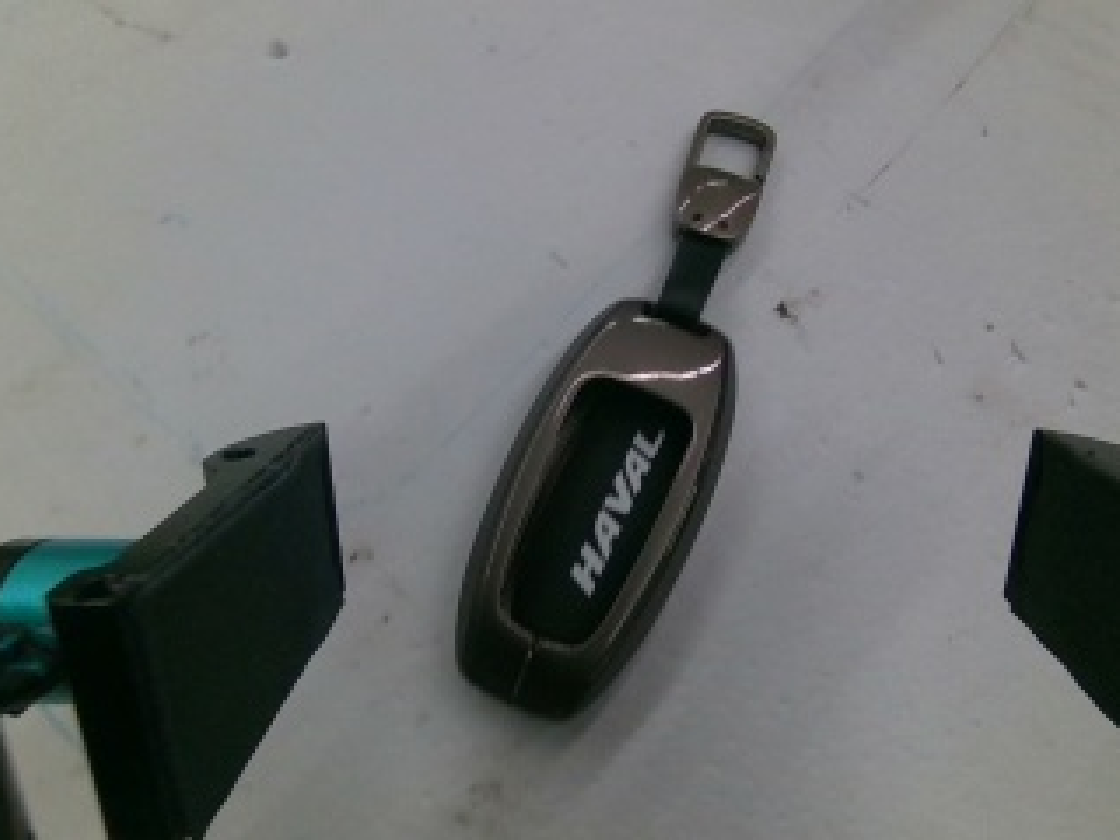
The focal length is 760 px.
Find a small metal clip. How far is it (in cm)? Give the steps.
Position in the image: (719, 194)
Opposite edges: (688, 166), (762, 189)
Span in the image = sqrt((762 - 688)^2 + (189 - 166)^2) = 77 px
True span ≈ 1.9 cm
Depth = focal length * true span / span in the image = 760 * 1.9 / 77 = 18.8 cm
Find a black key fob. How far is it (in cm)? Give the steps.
Position in the image: (600, 498)
Opposite edges: (550, 376), (721, 449)
Span in the image = sqrt((721 - 550)^2 + (449 - 376)^2) = 186 px
True span ≈ 3.9 cm
Depth = focal length * true span / span in the image = 760 * 3.9 / 186 = 15.9 cm
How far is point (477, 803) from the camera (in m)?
0.147
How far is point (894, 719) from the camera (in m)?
0.156
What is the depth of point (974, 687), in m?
0.159
